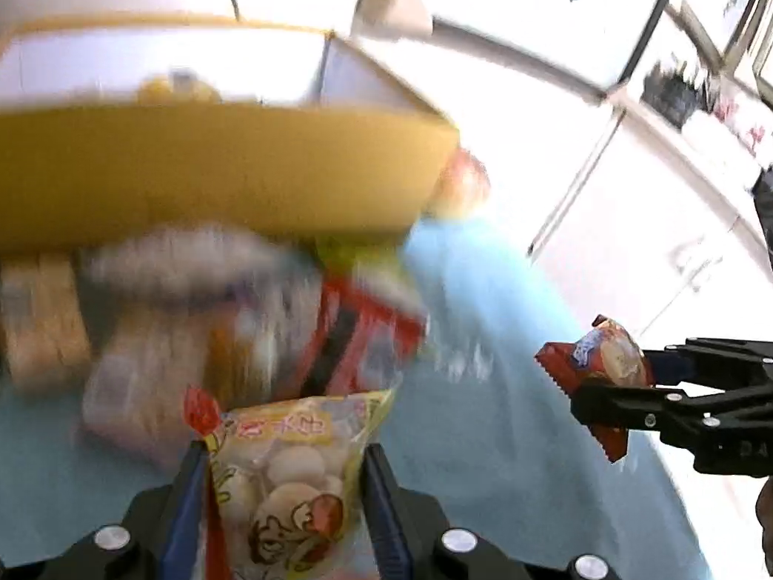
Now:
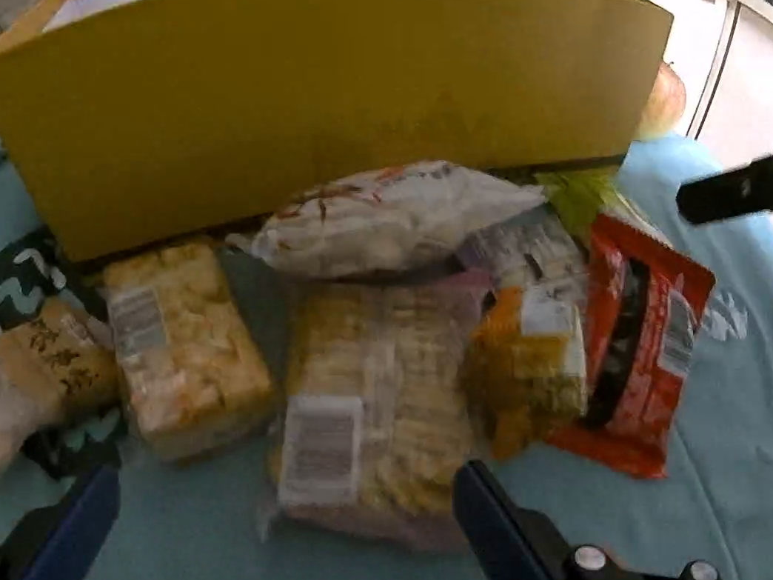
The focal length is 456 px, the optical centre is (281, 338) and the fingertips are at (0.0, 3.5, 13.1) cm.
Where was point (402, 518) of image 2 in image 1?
[154, 440]
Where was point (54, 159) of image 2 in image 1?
out of view
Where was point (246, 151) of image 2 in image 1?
[105, 202]
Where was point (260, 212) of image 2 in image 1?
[108, 240]
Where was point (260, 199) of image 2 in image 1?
[110, 233]
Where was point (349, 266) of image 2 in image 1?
[151, 287]
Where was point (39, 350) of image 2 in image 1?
out of view
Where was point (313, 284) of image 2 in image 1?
[128, 295]
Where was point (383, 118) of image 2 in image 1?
[204, 192]
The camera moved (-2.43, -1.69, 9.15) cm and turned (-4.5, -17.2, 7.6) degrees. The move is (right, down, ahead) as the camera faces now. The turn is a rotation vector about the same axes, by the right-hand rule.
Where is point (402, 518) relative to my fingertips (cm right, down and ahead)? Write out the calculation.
Same point in image 1: (154, 440)
Lens distortion: significant, but it mostly cancels in the depth
Corrected for the turn = (154, 440) rotated by (4.5, 17.2, -7.6) degrees = (306, 406)
Disparity in y = 406 - 518 = -112 px
Pixels from centre = 406 - 338 = 68 px
Depth = (focal length * move down - pixels from centre * move ahead) / disparity = (456 * (-1.69) - 68 * 9.15) / (-112) = (-770.64 - 622.2) / (-112) = -1392.84 / (-112) = 12.4 cm
Right of the camera ~ 3.6 cm
Down from the camera ~ 5.3 cm
From the fingertips = (right, down, depth) - fingertips = (3.6, 5.3, 12.4) - (0.0, 3.5, 13.1) = (3.6, 1.8, -0.7) cm
Between the fingers? maybe
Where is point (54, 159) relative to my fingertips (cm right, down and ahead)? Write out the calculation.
Same point in image 1: out of view, so can't triangulate
Depth ~ 14.1 cm
Right of the camera ~ -8.2 cm
Down from the camera ~ -6.5 cm
From the fingertips = (right, down, depth) - fingertips = (-8.2, -6.5, 14.1) - (0.0, 3.5, 13.1) = (-8.2, -10.0, 1.0) cm
Between the fingers? no
